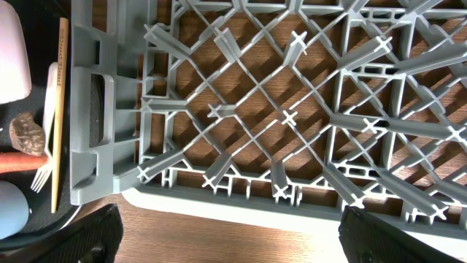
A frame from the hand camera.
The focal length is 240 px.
The lateral offset of the dishwasher rack seen at (241, 109) from the gripper fingertips is 1.0 cm to the right.
Projected onto the approach axis, the distance from the fingertips to the dishwasher rack seen at (241, 109) comes to 17.5 cm.
